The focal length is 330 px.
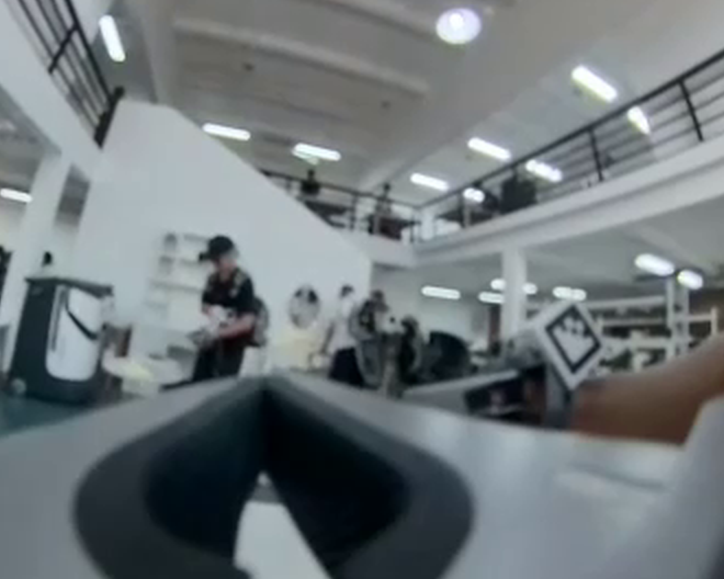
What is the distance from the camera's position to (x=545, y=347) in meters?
0.30

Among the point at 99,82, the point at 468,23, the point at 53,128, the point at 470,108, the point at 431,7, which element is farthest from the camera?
the point at 470,108

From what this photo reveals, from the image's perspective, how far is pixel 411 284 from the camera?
8.14m

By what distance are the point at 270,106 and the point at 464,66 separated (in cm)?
439.2

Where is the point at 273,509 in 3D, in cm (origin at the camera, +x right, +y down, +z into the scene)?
(-17.2, 51.9, 71.1)

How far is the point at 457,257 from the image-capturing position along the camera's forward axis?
5747 mm

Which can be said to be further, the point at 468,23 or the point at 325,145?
the point at 325,145

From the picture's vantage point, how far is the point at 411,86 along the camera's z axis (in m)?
6.31

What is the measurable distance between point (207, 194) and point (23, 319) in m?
2.55

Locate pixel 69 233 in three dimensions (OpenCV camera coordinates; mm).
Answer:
(-5431, -830, 4573)

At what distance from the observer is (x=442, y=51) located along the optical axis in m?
5.51

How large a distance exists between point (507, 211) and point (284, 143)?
6043 mm

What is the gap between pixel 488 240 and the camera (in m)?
5.15

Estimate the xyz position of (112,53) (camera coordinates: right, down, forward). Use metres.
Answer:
(-4.549, -4.446, 4.015)

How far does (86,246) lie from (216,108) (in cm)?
564.0

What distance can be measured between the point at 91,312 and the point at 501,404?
302.6 cm

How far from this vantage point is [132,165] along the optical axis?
323.4 cm

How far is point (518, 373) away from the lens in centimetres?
30.5

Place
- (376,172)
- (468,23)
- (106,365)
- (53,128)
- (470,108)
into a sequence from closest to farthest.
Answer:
(106,365)
(53,128)
(468,23)
(470,108)
(376,172)

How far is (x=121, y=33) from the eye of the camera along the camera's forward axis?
365.5 centimetres

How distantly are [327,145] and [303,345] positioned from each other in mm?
6550

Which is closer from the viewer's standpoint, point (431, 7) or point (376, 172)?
point (431, 7)

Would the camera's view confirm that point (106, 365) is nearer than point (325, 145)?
Yes
